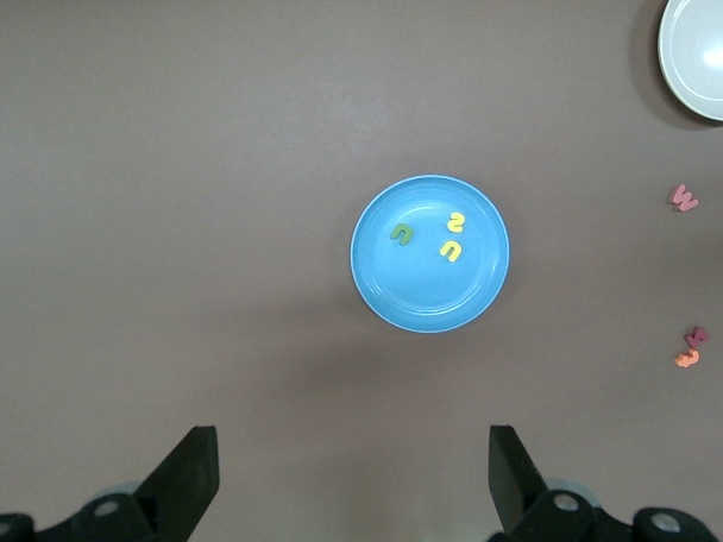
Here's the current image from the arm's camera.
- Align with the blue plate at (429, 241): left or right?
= right
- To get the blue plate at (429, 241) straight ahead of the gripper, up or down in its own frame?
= up
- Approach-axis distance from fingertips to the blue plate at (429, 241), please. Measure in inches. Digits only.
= 17
